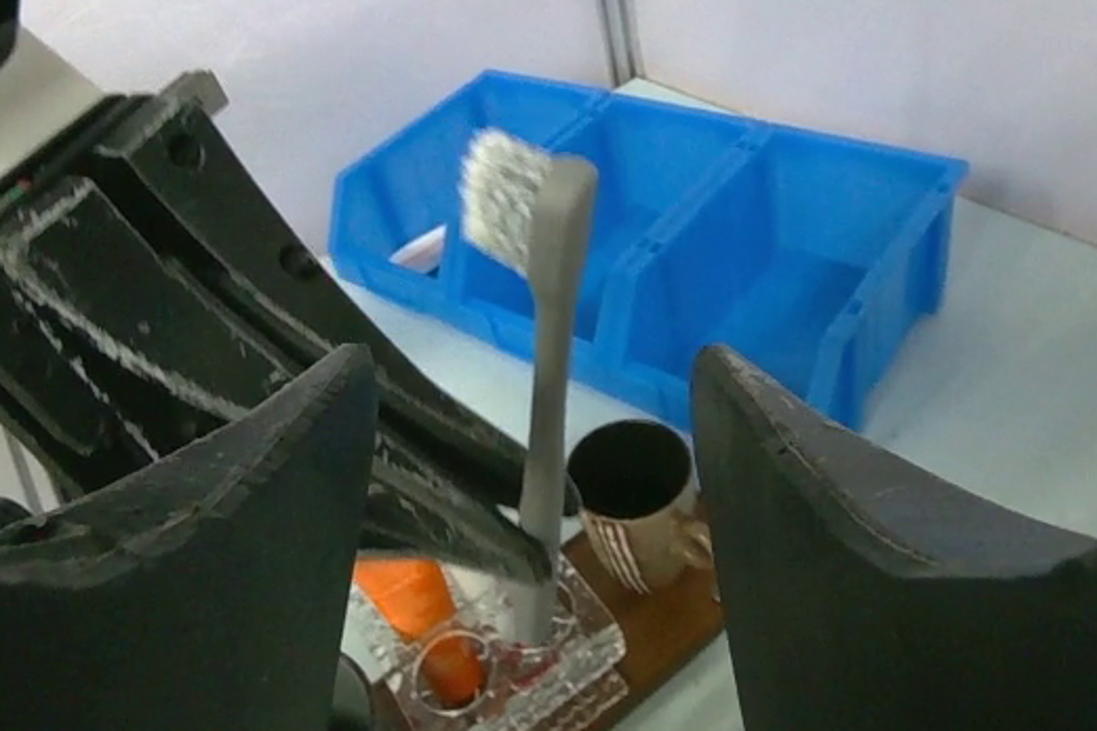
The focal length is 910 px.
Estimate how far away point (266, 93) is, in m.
0.845
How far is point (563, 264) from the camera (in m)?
0.116
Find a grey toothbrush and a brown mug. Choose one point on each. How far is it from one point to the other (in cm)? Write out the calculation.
Grey toothbrush: pixel (529, 188), depth ≈ 11.2 cm
Brown mug: pixel (634, 483), depth ≈ 49.7 cm
Difference in the image plane ≈ 14.4 cm
Depth difference = 49.7 − 11.2 = 38.5 cm
Total distance = √(difference in the image plane² + depth difference²) = √(14.4² + 38.5²) = 41.1 cm
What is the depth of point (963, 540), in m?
0.070
